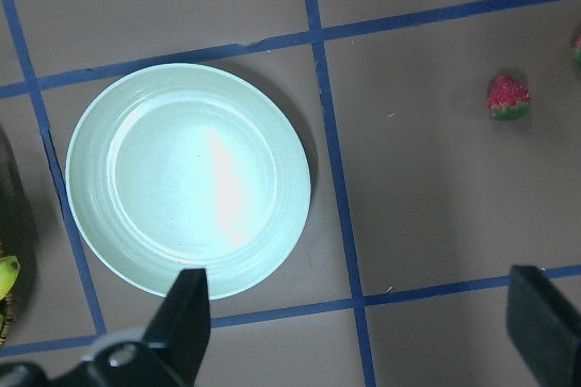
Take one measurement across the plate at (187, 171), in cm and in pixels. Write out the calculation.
Physical size: about 19.8 cm
Edges: (66, 181), (309, 181)
Apparent size = 309 - 66 = 243 px
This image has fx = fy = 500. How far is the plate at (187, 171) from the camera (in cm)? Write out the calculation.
Depth = focal length * physical size / apparent size = 500 * 19.8 / 243 = 40.7 cm
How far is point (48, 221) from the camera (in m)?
0.438
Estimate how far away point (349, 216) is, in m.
0.434
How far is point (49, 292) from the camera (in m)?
0.453
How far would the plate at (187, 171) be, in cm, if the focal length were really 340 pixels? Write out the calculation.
Depth = focal length * physical size / apparent size = 340 * 19.8 / 243 = 27.7 cm
